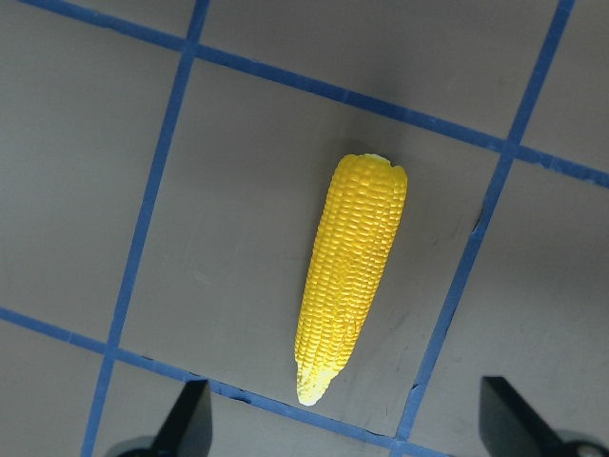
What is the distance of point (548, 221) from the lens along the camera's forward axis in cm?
31.1

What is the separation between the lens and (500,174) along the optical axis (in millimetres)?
309

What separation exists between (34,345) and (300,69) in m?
0.301

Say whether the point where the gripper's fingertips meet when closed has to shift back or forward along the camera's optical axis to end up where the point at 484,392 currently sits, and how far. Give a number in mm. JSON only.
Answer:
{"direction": "back", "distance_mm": 20}

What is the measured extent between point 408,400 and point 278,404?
0.101m

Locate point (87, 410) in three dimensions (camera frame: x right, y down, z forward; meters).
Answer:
(-0.181, 0.149, 0.358)

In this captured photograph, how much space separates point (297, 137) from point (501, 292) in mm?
187

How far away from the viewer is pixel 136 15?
31.2 centimetres

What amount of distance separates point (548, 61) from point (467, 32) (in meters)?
0.058

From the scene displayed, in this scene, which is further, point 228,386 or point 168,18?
point 228,386

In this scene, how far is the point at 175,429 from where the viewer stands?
0.115 m

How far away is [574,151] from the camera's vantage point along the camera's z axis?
0.304m

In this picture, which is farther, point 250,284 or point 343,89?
point 250,284

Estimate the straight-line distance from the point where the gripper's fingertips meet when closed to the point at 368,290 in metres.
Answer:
0.135

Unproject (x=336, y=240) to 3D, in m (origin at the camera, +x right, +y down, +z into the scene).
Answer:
(0.018, 0.008, 0.283)

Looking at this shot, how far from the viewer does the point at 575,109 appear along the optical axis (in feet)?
0.983

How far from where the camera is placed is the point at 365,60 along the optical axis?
305 mm

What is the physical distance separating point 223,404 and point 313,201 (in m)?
0.176

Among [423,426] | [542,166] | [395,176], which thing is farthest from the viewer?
[423,426]

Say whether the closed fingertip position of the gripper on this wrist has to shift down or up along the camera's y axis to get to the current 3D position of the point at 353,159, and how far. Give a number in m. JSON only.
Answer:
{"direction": "up", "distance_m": 0.102}

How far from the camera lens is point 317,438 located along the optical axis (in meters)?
0.347

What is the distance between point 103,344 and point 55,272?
0.220 feet

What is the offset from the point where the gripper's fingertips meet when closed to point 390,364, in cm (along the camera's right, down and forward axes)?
(5.0, 4.5, 17.4)

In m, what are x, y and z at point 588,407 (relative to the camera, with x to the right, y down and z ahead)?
(0.210, 0.134, 0.328)

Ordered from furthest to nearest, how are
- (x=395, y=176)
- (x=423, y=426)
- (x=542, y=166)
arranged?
(x=423, y=426) > (x=542, y=166) > (x=395, y=176)

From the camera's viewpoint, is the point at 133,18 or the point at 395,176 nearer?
the point at 395,176

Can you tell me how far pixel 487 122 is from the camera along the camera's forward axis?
1.001ft
